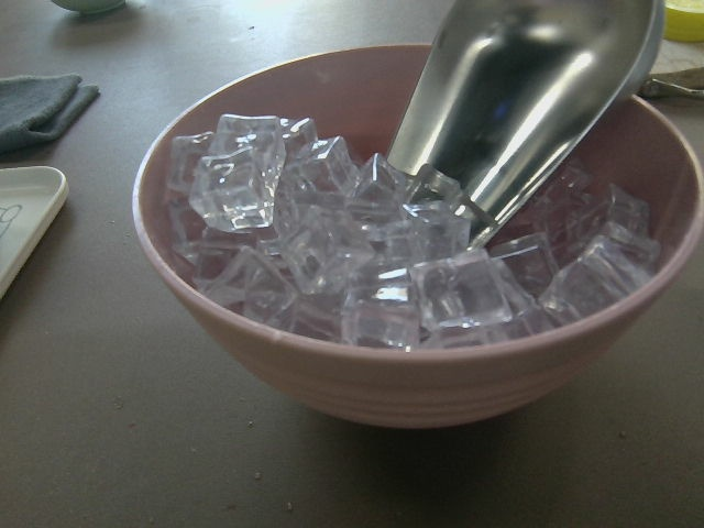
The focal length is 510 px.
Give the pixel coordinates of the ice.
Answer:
(330, 241)

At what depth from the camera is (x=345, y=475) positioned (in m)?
0.206

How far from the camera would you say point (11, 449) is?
0.751ft

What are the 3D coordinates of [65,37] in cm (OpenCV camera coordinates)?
(-33.7, -26.9, 59.8)

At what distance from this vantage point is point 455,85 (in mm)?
223

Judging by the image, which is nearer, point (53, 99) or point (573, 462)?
point (573, 462)

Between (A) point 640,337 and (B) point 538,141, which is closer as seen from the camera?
(B) point 538,141

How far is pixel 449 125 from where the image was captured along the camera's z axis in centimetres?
22.3

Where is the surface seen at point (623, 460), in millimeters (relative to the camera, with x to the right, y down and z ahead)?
(106, 76, 200)

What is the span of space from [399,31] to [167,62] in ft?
0.774

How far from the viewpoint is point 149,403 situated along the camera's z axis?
239mm

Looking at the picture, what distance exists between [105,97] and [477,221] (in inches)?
15.67

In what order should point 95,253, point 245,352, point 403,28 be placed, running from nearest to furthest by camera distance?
point 245,352
point 95,253
point 403,28

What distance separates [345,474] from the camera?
207 mm

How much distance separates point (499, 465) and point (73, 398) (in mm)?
198

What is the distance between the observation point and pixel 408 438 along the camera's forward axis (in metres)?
0.215

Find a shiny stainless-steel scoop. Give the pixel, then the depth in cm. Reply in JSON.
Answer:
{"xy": [518, 99], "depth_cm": 20.8}

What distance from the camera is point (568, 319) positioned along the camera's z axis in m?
0.162

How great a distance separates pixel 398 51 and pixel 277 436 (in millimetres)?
193
